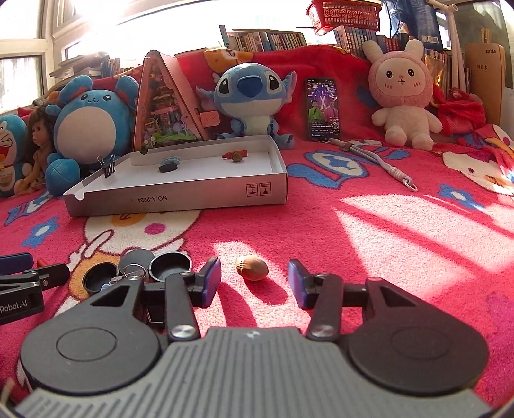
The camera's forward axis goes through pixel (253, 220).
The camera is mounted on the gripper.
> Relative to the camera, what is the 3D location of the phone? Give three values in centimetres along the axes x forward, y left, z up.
(51.6, -16.3, 22.2)
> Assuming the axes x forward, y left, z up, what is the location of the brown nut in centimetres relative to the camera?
(15.3, 0.0, -4.4)
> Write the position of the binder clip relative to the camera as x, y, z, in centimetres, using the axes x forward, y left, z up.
(36.7, 25.8, 6.4)
